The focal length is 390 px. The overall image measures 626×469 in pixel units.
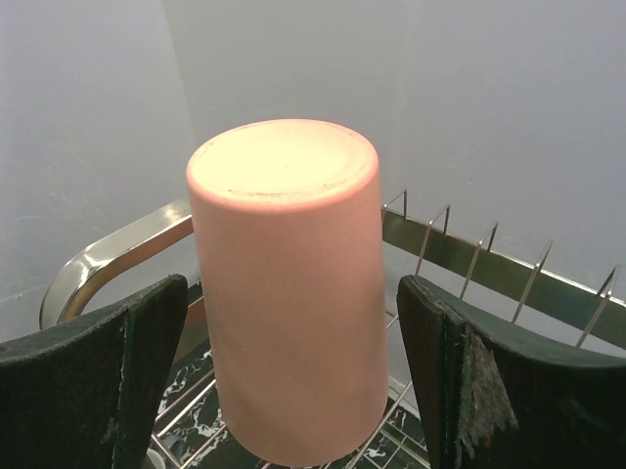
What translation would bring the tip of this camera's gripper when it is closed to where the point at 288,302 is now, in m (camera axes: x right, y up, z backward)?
(0.001, -0.001, 0.041)

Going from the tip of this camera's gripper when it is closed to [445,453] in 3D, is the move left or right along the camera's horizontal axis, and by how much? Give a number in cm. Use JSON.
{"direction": "right", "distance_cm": 4.3}

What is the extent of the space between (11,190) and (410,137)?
1.639 ft

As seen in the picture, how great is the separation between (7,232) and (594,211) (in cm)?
65.9

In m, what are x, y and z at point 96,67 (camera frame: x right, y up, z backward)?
(-0.286, 0.224, -0.501)

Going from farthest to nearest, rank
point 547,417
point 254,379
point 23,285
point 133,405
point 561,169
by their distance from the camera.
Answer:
point 23,285 → point 561,169 → point 254,379 → point 133,405 → point 547,417

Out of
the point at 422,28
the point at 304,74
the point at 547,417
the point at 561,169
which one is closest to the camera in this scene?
the point at 547,417

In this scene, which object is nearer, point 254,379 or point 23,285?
point 254,379

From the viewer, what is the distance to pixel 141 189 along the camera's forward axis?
24.23 inches

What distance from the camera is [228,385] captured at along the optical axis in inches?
5.27

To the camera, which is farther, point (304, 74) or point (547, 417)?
point (304, 74)

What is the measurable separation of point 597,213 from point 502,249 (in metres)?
0.083

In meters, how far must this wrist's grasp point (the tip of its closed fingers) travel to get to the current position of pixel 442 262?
0.142

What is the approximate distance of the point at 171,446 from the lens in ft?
1.648

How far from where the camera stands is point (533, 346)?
0.076 metres

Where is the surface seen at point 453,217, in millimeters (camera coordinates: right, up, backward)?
(136, 20, -374)

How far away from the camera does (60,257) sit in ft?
1.869

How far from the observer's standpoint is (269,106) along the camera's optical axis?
485 millimetres

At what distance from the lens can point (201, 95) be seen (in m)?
0.575

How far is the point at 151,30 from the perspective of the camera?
529 mm

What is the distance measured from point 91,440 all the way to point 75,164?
55.4cm

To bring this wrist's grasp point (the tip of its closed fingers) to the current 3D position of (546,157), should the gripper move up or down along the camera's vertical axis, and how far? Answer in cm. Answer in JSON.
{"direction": "up", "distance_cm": 7.9}

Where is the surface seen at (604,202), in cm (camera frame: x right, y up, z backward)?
(21.5, 2.6, -28.1)

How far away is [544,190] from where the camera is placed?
306 millimetres

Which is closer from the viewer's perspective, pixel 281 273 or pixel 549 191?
pixel 281 273

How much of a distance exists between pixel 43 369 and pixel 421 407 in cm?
10.3

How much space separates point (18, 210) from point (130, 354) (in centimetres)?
53.9
